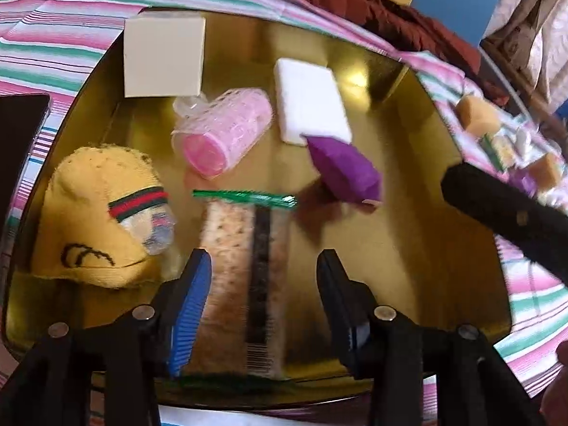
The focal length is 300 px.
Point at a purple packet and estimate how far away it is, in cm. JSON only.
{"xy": [342, 169], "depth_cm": 16.9}
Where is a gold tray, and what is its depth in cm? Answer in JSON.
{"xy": [414, 226], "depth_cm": 21.5}
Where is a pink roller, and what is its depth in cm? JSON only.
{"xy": [222, 135], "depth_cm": 16.8}
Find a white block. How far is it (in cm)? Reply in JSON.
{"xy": [311, 99], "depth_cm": 23.8}
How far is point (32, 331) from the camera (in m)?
0.090
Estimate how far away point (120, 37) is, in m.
0.179
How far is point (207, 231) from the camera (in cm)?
14.1
